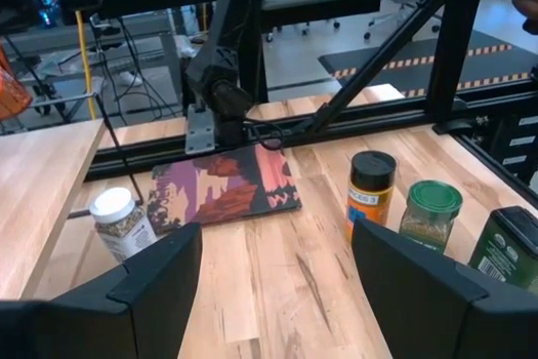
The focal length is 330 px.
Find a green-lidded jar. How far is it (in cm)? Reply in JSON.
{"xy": [435, 201], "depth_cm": 29.3}
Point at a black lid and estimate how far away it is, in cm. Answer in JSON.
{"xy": [373, 163], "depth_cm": 33.9}
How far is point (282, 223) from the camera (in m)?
0.440
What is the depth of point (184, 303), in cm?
8.6
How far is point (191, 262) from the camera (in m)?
0.090
